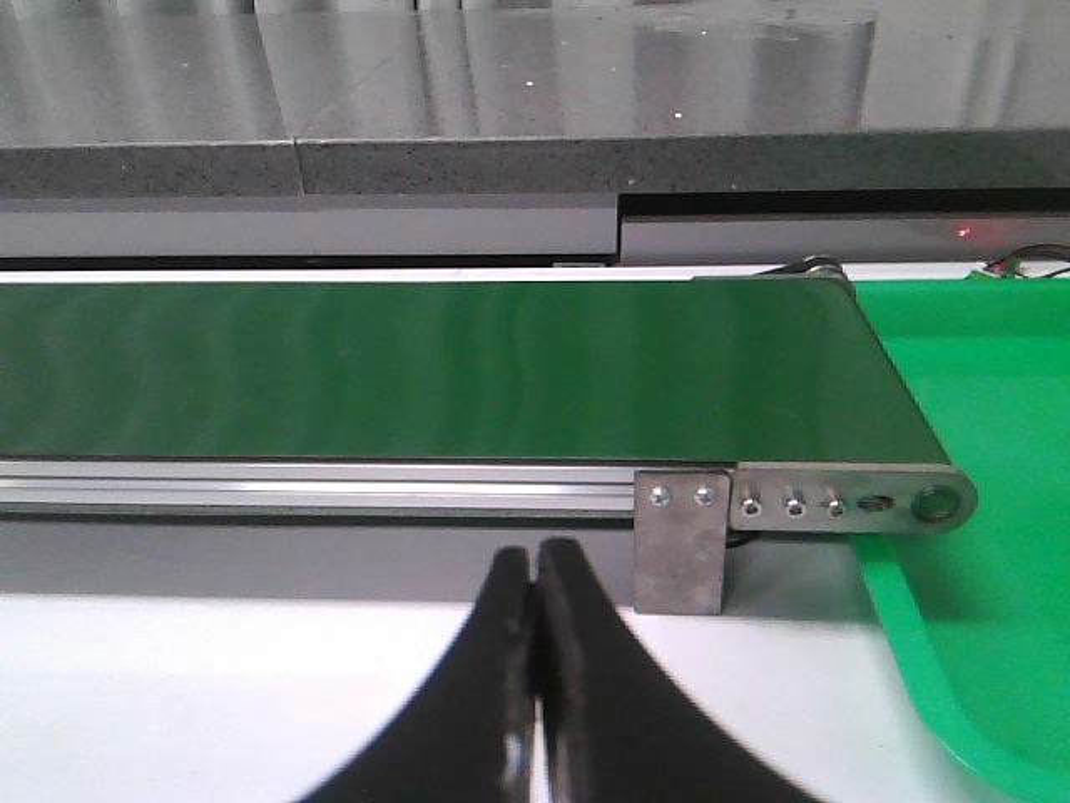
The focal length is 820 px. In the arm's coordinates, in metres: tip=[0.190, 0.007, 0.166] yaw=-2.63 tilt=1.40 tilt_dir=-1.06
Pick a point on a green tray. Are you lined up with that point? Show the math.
Green tray: pixel (972, 601)
Spot straight below the gripper: below the picture
Gap right in the picture ≈ 0.162 m
Gap up in the picture ≈ 0.149 m
Picture right, in the arm's axes = (cos(yaw), sin(yaw)) = (cos(-2.63), sin(-2.63)) = (-0.872, -0.490)
Picture up, in the arm's axes = (-sin(yaw), cos(yaw)) = (0.490, -0.872)
Move = gap right * picture right + gap up * picture up = 0.162 * (-0.872, -0.490) + 0.149 * (0.490, -0.872) = (-0.068, -0.209) m
Target = tip + move = (0.190, 0.007) + (-0.068, -0.209) = (0.122, -0.202) m
Length of the move = sqrt((-0.068)^2 + (-0.209)^2) = 0.220 m
Lined up (within 0.02 m)? 0.220 >= 0.02, so no
